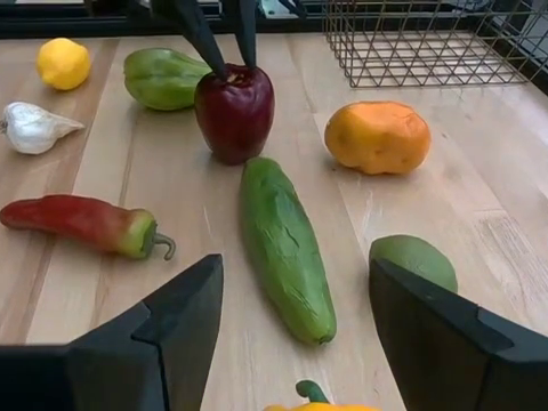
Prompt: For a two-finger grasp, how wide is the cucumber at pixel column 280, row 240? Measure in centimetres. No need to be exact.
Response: Approximately 5 cm.

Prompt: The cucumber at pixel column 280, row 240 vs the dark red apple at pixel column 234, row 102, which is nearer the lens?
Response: The closer one is the cucumber.

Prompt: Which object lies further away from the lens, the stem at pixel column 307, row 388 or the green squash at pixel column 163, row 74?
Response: The green squash is the more distant one.

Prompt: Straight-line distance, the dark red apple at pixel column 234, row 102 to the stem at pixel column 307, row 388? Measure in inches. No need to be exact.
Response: It's about 8 in.

